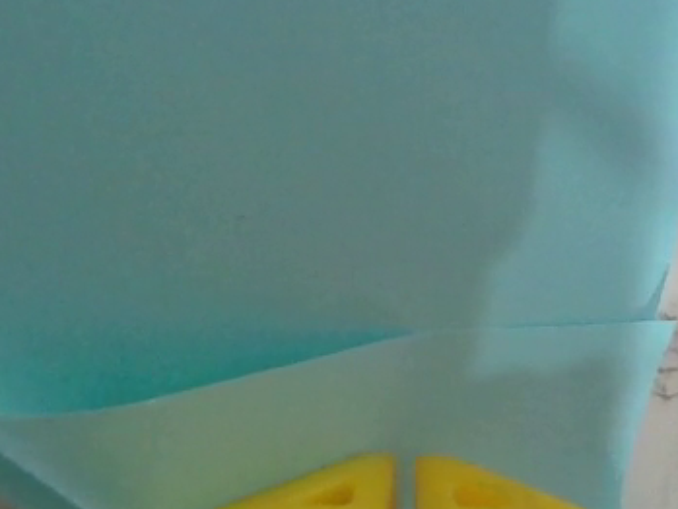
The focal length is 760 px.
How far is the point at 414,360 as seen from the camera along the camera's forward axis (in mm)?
89

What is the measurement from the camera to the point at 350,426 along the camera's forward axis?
0.09 m

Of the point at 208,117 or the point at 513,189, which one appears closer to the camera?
the point at 208,117

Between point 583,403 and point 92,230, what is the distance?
0.08 metres

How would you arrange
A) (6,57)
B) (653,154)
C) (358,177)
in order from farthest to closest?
(653,154), (358,177), (6,57)

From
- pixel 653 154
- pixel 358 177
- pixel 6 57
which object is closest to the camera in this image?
pixel 6 57

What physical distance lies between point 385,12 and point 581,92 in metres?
0.03

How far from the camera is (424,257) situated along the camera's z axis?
0.09 meters

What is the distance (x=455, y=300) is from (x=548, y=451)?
0.112 ft

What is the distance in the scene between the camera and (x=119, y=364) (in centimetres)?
6.9

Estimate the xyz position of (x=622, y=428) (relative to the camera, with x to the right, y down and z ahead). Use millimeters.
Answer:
(46, 28, 119)

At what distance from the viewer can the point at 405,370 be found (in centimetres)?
8.9

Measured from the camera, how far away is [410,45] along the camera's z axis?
0.07m

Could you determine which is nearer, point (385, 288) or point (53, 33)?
point (53, 33)

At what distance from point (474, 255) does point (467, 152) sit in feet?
0.04

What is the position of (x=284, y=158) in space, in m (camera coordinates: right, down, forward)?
(-0.005, -0.009, 0.072)

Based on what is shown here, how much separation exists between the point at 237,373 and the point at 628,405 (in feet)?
0.23

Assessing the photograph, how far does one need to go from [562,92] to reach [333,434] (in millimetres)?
48

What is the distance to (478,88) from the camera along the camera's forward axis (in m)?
0.08

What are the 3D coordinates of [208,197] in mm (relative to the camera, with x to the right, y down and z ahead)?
(-11, -5, 69)

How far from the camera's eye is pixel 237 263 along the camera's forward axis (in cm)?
7.3

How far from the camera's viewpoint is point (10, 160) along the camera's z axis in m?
0.06

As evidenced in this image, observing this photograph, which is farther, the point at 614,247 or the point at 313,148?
the point at 614,247
